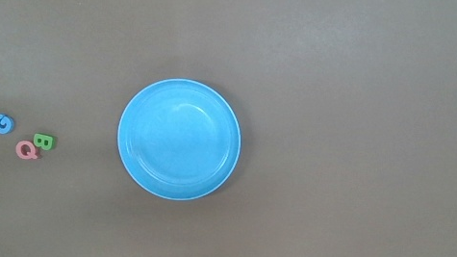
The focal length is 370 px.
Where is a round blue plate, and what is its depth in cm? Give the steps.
Position in the image: (178, 139)
Opposite edges: (117, 139), (241, 139)
Apparent span = 241 - 117 = 124 px
True span ≈ 19.9 cm
Depth = focal length * true span / apparent span = 370 * 19.9 / 124 = 59.4 cm
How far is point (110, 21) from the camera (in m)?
0.596
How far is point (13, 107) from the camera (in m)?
0.619
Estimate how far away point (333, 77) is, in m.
0.606
